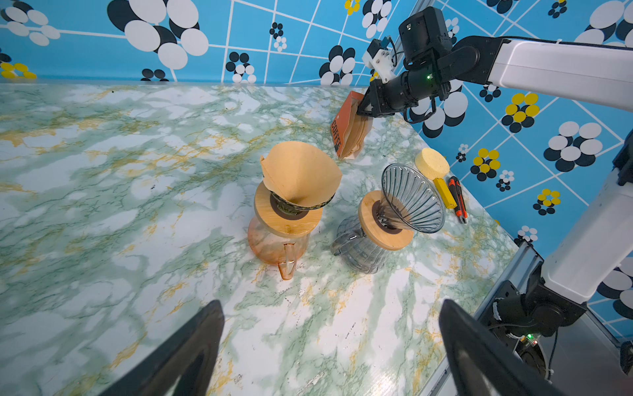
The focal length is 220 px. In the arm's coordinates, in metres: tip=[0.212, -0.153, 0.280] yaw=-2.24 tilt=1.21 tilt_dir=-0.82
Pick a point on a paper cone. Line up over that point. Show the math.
Paper cone: pixel (301, 175)
Going straight down, the gripper lands at: (251, 365)
Gap right in the image ~ 0.012 m
Gap up in the image ~ 0.194 m
Image right, in the arm's axes = (cos(yaw), sin(yaw)) = (cos(-2.24), sin(-2.24)) = (-0.620, -0.784)
Image up, in the arm's axes = (-sin(yaw), cos(yaw)) = (0.784, -0.620)
Move = gap right * image right + gap up * image up = 0.012 * (-0.620, -0.784) + 0.194 * (0.784, -0.620) = (0.145, -0.130) m
Target = tip + move = (0.212, -0.153) + (0.145, -0.130) = (0.357, -0.283) m
Length of the move = sqrt(0.145**2 + (-0.130)**2) = 0.195 m
Already lined up (within 0.02 m)? 0.195 >= 0.02, so no
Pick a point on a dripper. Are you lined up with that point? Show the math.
Dripper: pixel (410, 199)
Going straight down, the gripper lands at: (251, 365)
Gap right in the image ~ 0.197 m
Gap up in the image ~ 0.198 m
Image right, in the arm's axes = (cos(yaw), sin(yaw)) = (cos(-2.24), sin(-2.24)) = (-0.620, -0.784)
Image up, in the arm's axes = (-sin(yaw), cos(yaw)) = (0.784, -0.620)
Move = gap right * image right + gap up * image up = 0.197 * (-0.620, -0.784) + 0.198 * (0.784, -0.620) = (0.033, -0.277) m
Target = tip + move = (0.212, -0.153) + (0.033, -0.277) = (0.245, -0.430) m
Length of the move = sqrt(0.033**2 + (-0.277)**2) = 0.279 m
Lined up (within 0.02 m)? 0.279 >= 0.02, so no
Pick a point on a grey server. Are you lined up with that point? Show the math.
Grey server: pixel (359, 247)
Going straight down, the gripper lands at: (251, 365)
Gap right in the image ~ 0.138 m
Gap up in the image ~ 0.145 m
Image right, in the arm's axes = (cos(yaw), sin(yaw)) = (cos(-2.24), sin(-2.24)) = (-0.620, -0.784)
Image up, in the arm's axes = (-sin(yaw), cos(yaw)) = (0.784, -0.620)
Move = gap right * image right + gap up * image up = 0.138 * (-0.620, -0.784) + 0.145 * (0.784, -0.620) = (0.028, -0.198) m
Target = tip + move = (0.212, -0.153) + (0.028, -0.198) = (0.240, -0.351) m
Length of the move = sqrt(0.028**2 + (-0.198)**2) = 0.200 m
Lined up (within 0.02 m)? 0.200 >= 0.02, so no
